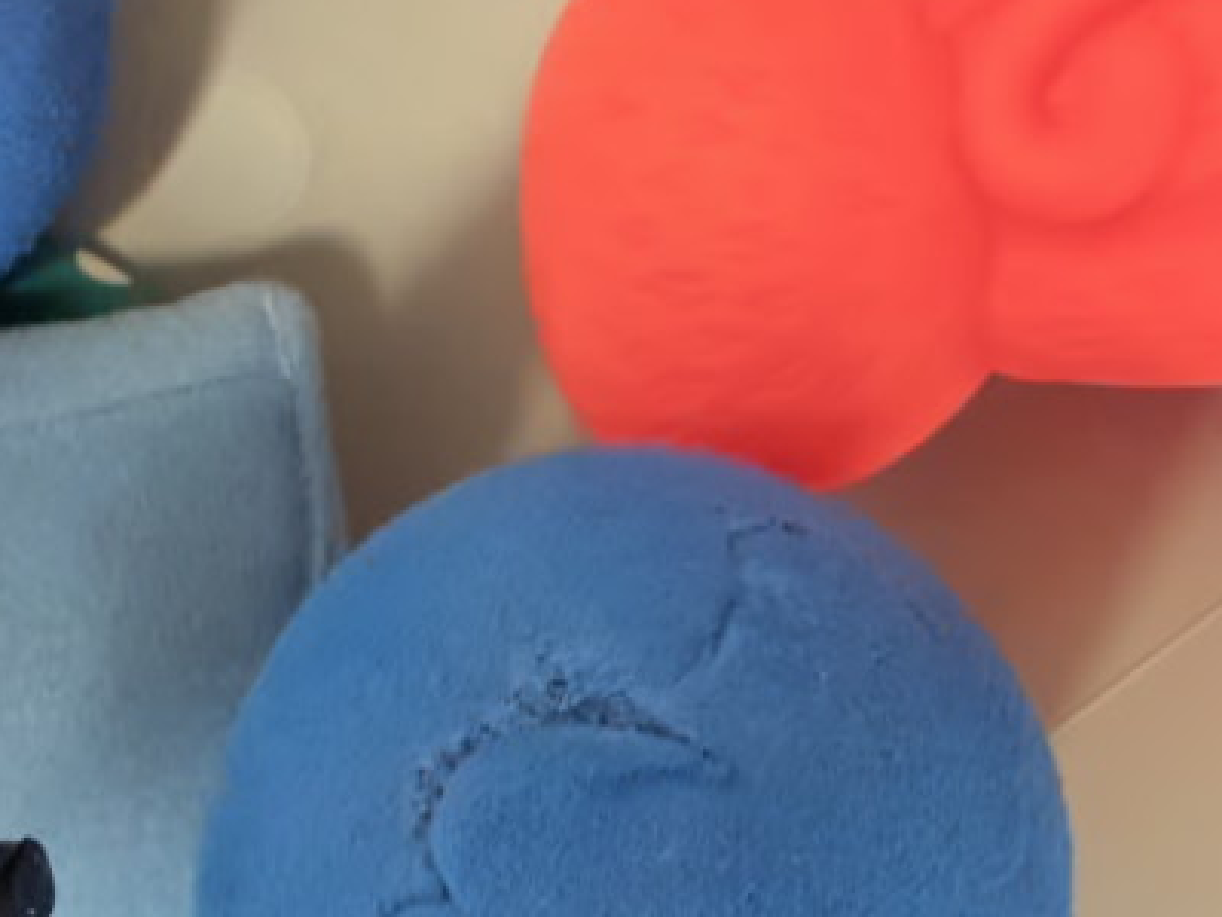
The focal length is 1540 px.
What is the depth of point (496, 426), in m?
0.16
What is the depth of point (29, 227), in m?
0.12
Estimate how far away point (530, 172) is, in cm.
13.2
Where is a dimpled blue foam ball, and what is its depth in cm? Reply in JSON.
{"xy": [636, 875], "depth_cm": 8.8}
